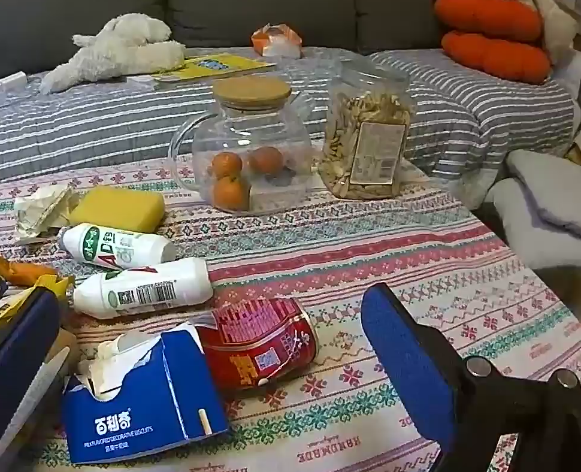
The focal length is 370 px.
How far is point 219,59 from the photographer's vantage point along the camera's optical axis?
0.709 metres

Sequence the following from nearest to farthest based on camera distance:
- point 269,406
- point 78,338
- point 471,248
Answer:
point 269,406
point 78,338
point 471,248

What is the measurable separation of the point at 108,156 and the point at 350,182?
12.59 inches

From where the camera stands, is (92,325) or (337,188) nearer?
(92,325)

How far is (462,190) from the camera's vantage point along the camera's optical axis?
0.745m

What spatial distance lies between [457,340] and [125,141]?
0.461m

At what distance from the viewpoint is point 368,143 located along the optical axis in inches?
15.65

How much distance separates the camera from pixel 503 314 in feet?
1.002

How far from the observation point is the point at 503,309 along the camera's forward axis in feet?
1.017

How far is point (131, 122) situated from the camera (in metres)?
0.463

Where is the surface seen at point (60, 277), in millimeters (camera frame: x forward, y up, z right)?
(290, -44, -206)

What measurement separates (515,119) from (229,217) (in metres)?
0.742

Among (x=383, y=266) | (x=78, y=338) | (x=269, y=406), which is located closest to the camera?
(x=269, y=406)

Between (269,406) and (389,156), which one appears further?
(389,156)

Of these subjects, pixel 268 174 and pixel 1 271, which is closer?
pixel 1 271

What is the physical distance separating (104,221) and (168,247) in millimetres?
78

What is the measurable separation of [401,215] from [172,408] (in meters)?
0.332

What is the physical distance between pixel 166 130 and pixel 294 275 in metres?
0.289

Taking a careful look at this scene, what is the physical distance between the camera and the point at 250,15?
0.870 metres

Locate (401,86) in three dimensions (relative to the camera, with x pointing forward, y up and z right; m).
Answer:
(0.380, 0.160, 0.132)

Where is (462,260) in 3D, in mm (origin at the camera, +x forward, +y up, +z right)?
(368, -30, 186)

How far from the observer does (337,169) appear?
434 mm

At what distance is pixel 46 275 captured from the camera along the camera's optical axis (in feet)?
0.856
